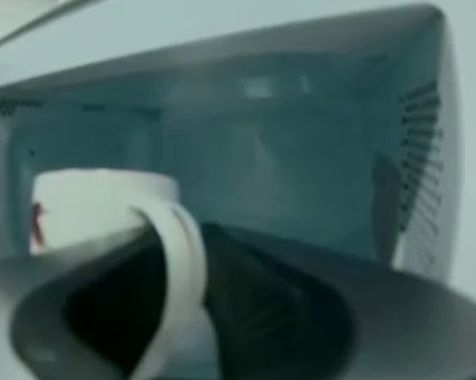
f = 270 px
[request] Where along the depth axis is point <1, 192>, counting from the camera?
[reply] Around 0.183 meters.
[request] Where along the depth axis is the cup at <95, 205>, counting from the camera?
[reply] Around 0.104 meters.
[request] Where along the depth axis is point <22, 207>, counting from the camera?
[reply] Around 0.212 meters.
